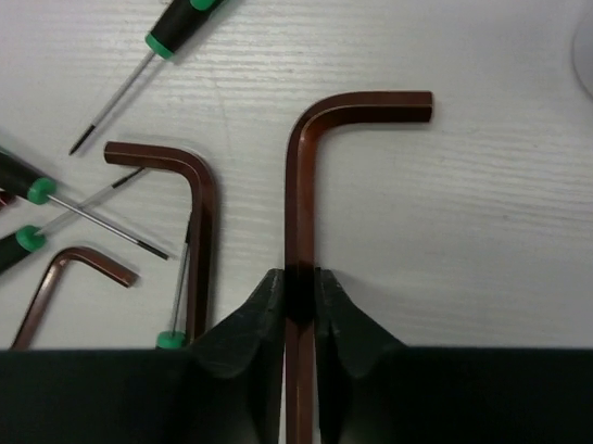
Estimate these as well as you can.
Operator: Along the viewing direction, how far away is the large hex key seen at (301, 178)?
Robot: 14.3 centimeters from the camera.
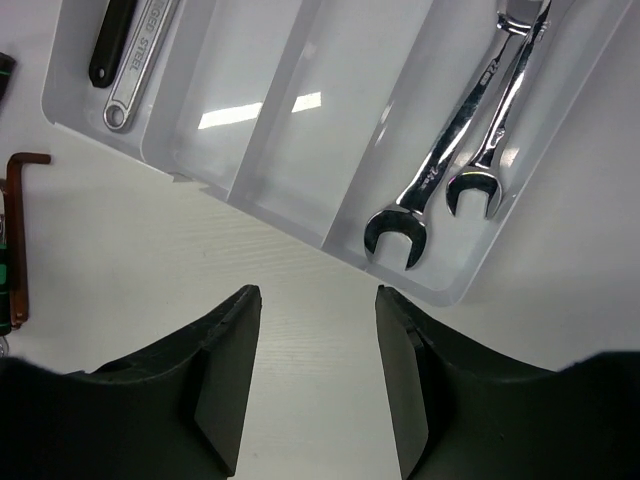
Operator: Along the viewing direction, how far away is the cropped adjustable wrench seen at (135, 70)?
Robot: 32.5 centimeters from the camera.
